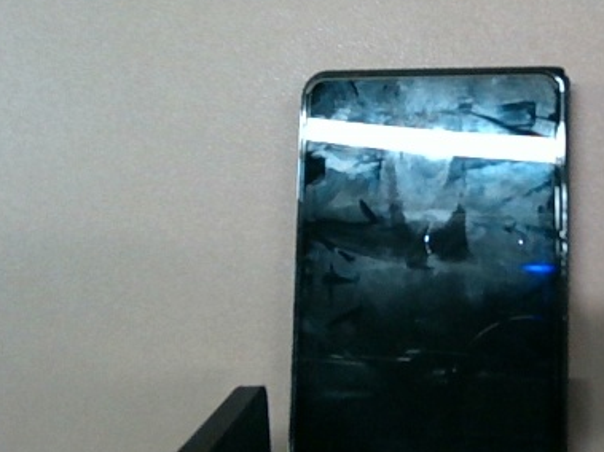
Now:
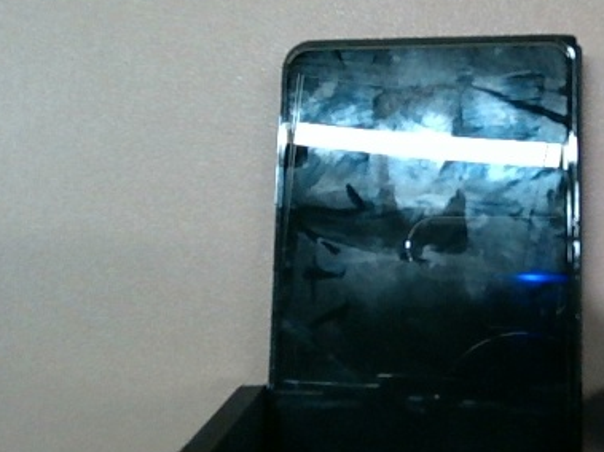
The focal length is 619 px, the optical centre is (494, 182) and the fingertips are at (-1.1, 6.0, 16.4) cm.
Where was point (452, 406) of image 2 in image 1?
[456, 398]
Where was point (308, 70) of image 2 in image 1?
[325, 98]
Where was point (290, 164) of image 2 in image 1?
[309, 182]
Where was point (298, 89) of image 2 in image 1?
[316, 115]
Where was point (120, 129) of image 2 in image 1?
[152, 147]
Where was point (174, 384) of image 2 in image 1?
[205, 376]
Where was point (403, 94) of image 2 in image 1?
[410, 120]
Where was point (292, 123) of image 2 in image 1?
[310, 145]
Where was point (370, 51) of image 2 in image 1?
[380, 81]
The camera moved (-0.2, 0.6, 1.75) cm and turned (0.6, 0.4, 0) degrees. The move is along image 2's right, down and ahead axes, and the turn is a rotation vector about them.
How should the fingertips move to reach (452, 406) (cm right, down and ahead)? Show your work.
Match in image 1: (456, 398)
Lens distortion: small
Without the rotation = (456, 398) rotated by (-0.6, -0.4, 0) degrees = (452, 405)
Parallax in y = 405 - 406 = -1 px, too small to triangulate
Depth ≈ 13.6 cm
Right of the camera = (x - centre x) * depth / focal length = (452 - 494) * 13.6 / 619 = -0.9 cm
Down from the camera = (y - centre y) * depth / focal length = (406 - 182) * 13.6 / 619 = 4.9 cm
From the fingertips = (right, down, depth) - fingertips = (-0.9, 4.9, 13.6) - (-1.1, 6.0, 16.4) = (0.2, -1.1, -2.8) cm
Between the fingers? maybe
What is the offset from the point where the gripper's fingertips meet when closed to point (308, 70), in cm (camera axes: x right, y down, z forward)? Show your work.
Match in image 1: (325, 98)
Lens distortion: small
Without the rotation = (325, 98) rotated by (-0.6, -0.4, 0) degrees = (321, 104)
Parallax in y = 104 - 70 = 34 px
Pixels from centre = 104 - 182 = -78 px
Depth = (focal length * move down - pixels from centre * move ahead) / parallax = (619 * 0.6 - (-78) * 1.75) / 34 = (371.4 - (-136.5)) / 34 = 507.9 / 34 = 14.9 cm
Right of the camera = (x - centre x) * depth / focal length = (308 - 494) * 14.9 / 619 = -4.5 cm
Down from the camera = (y - centre y) * depth / focal length = (70 - 182) * 14.9 / 619 = -2.7 cm
From the fingertips = (right, down, depth) - fingertips = (-4.5, -2.7, 14.9) - (-1.1, 6.0, 16.4) = (-3.4, -8.7, -1.5) cm
Between the fingers? no
